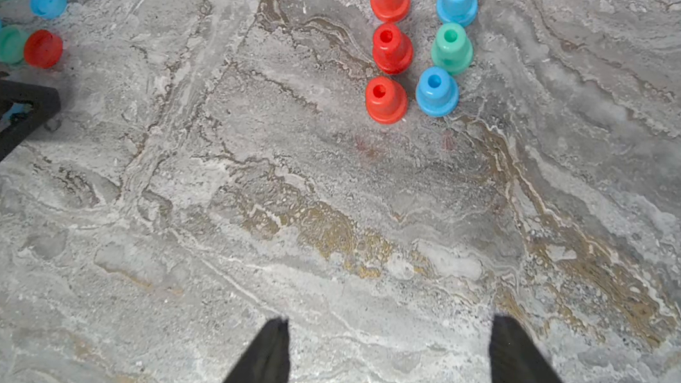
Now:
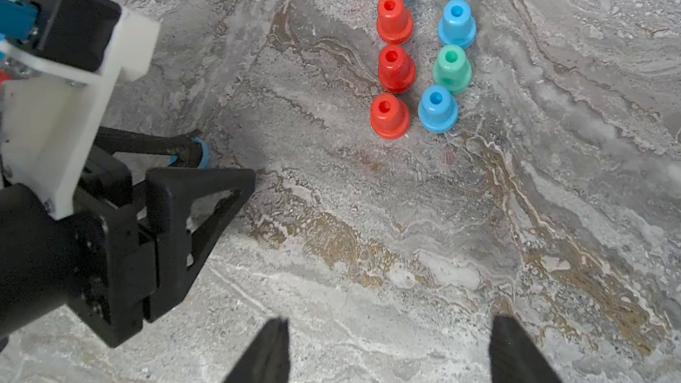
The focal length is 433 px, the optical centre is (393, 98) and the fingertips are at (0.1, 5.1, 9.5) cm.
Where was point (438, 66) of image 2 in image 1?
[437, 45]
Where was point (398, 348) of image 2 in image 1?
[397, 340]
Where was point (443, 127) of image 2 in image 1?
[442, 111]
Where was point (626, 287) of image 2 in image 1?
[635, 277]
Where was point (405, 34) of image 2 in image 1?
[401, 12]
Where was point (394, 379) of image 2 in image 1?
[393, 372]
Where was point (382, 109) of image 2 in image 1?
[377, 93]
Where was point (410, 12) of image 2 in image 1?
out of view
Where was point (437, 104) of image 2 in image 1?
[435, 87]
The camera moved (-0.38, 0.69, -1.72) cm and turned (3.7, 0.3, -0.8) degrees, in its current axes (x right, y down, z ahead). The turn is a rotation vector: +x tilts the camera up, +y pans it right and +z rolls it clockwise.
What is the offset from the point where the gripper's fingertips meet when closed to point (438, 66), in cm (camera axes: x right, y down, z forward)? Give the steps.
Same point in image 1: (437, 45)
Lens distortion: small
With the camera's turn undone = (437, 45) rotated by (-3.7, -0.3, 0.8) degrees = (435, 74)
Parallax in y = 74 - 66 = 8 px, too small to triangulate
Depth by eye ≈ 26.9 cm
Right of the camera = (x - centre x) * depth / focal length = (438 - 393) * 26.9 / 433 = 2.8 cm
Down from the camera = (y - centre y) * depth / focal length = (66 - 98) * 26.9 / 433 = -2.0 cm
Offset = (right, down, depth) - fingertips = (2.8, -2.0, 26.9) - (0.1, 5.1, 9.5) = (2.7, -7.1, 17.4) cm
Between the fingers? no
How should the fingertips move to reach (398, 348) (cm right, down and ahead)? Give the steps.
Same point in image 1: (397, 340)
Lens distortion: small
With the camera's turn undone = (397, 340) rotated by (-3.7, -0.3, 0.8) degrees = (391, 378)
Parallax in y = 378 - 348 = 30 px
Pixels from centre = 378 - 98 = 280 px
Depth = (focal length * move down - pixels from centre * move ahead) / parallax = (433 * 0.69 - 280 * (-1.72)) / 30 = (298.77 - (-481.6)) / 30 = 780.37 / 30 = 26.0 cm
Right of the camera ≈ 0.3 cm
Down from the camera ≈ 14.0 cm
Offset = (right, down, depth) - fingertips = (0.3, 14.0, 26.0) - (0.1, 5.1, 9.5) = (0.2, 8.9, 16.5) cm
Between the fingers? no
